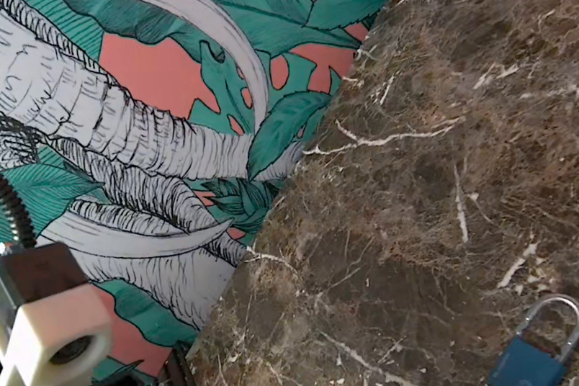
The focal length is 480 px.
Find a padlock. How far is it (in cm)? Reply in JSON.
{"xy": [530, 372], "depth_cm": 30.7}
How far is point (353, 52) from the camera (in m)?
0.786
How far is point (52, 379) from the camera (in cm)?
19.4
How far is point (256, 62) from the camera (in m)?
0.739
